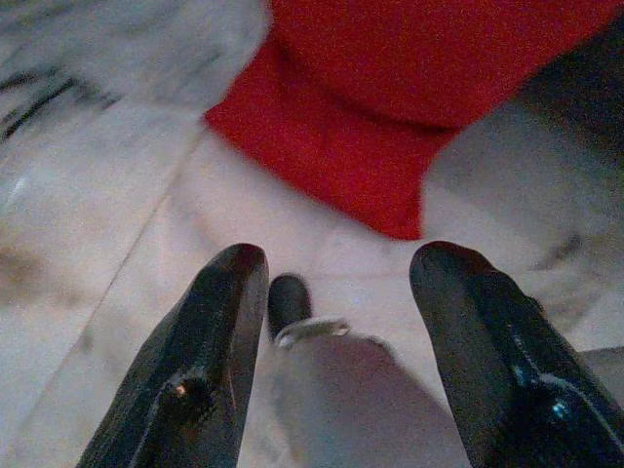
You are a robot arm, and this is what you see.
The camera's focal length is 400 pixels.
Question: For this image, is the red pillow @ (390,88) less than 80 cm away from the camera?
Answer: yes

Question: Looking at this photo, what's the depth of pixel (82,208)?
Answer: 63.5 cm

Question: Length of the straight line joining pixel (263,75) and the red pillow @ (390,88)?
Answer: 20.0 cm

